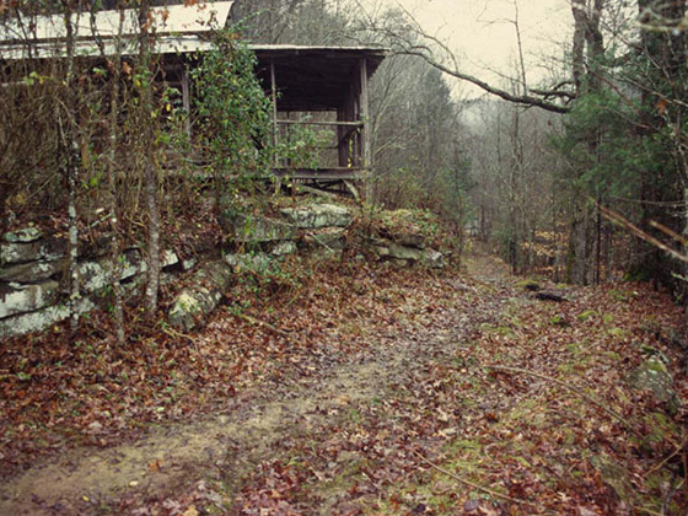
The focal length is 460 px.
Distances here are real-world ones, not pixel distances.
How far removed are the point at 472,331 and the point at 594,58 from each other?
271 inches

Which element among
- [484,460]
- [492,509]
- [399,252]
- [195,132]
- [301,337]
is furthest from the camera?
[399,252]

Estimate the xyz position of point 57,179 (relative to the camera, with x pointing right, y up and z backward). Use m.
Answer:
(-4.14, 1.13, -6.63)

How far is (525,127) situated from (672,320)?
2839cm

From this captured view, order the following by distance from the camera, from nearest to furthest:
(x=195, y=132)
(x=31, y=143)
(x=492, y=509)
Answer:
(x=492, y=509) → (x=31, y=143) → (x=195, y=132)

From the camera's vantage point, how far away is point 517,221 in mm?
25539

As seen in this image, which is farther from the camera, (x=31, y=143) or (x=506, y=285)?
(x=506, y=285)

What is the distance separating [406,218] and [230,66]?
6.83m

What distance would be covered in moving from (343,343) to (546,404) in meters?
3.48

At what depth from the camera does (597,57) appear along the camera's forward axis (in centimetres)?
993

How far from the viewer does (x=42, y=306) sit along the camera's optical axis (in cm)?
615

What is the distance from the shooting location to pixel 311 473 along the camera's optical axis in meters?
4.75

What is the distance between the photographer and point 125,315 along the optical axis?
22.4 feet

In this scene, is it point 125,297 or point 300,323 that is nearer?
point 125,297

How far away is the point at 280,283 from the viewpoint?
29.9ft

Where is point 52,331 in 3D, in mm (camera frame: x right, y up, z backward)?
(-3875, -971, -6096)

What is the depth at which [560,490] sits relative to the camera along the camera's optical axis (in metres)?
4.37

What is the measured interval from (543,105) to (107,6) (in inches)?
702

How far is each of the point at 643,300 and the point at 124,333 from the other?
10844 millimetres

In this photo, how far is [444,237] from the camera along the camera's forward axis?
1502cm

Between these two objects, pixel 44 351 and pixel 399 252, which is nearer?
pixel 44 351

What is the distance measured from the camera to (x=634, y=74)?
28.2 ft

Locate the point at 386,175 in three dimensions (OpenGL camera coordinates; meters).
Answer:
(1.77, 3.45, -19.03)
